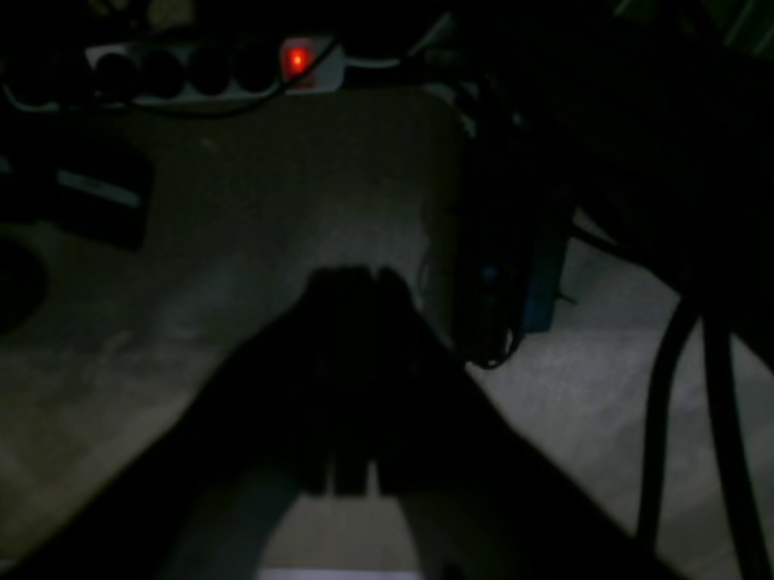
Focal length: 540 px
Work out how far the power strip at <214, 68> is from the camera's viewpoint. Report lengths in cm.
Approx. 41.6 centimetres
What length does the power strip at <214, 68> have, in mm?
Approx. 208 millimetres
